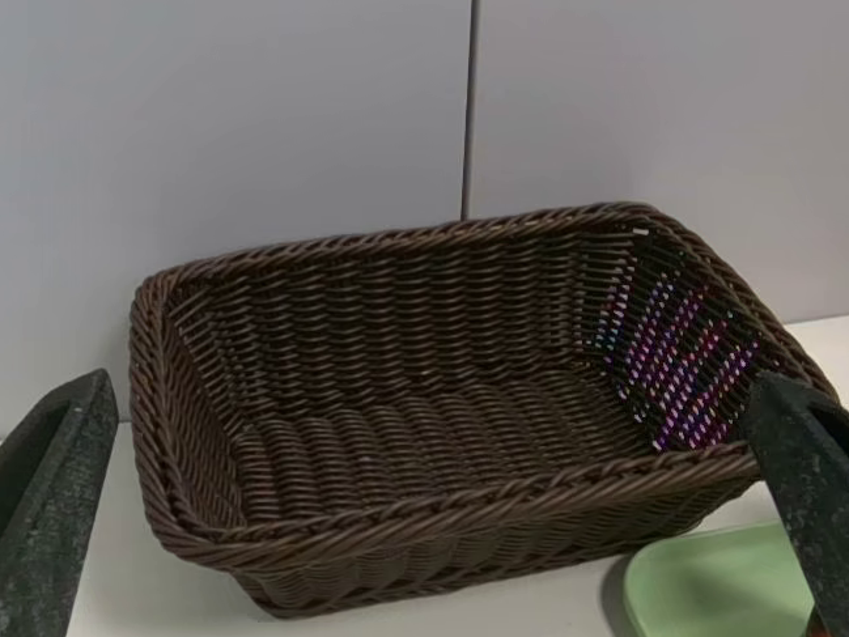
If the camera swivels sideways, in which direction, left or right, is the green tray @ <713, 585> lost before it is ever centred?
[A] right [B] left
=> [B] left
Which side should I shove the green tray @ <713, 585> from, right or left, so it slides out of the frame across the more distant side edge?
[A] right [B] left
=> [A] right
